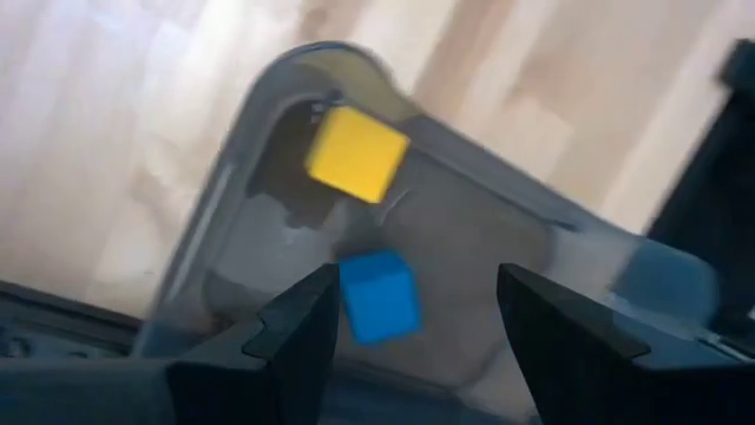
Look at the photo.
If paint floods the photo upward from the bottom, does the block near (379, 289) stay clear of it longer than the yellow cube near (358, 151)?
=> No.
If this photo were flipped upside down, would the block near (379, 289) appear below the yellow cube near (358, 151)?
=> No.
